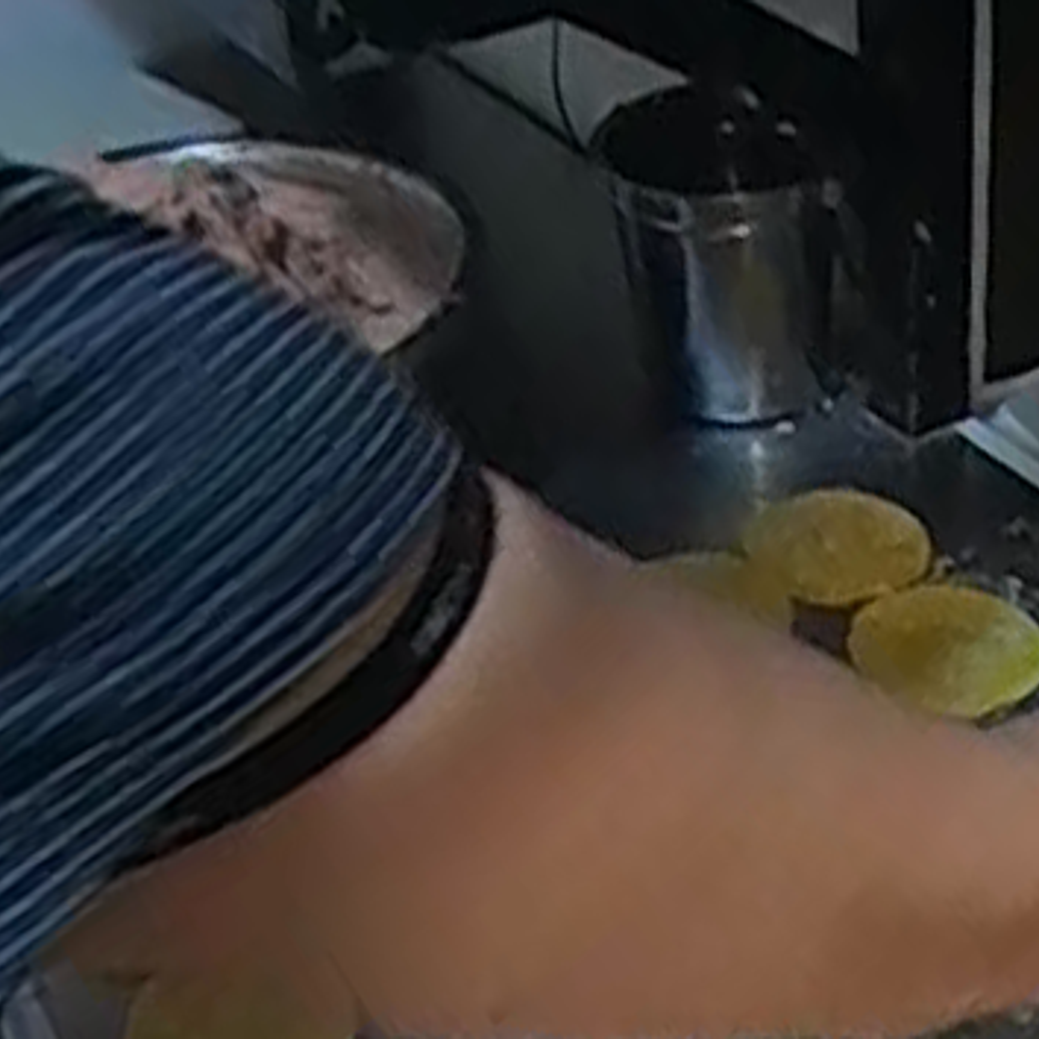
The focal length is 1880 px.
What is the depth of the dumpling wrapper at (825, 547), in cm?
85.1
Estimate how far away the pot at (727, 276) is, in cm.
91.7
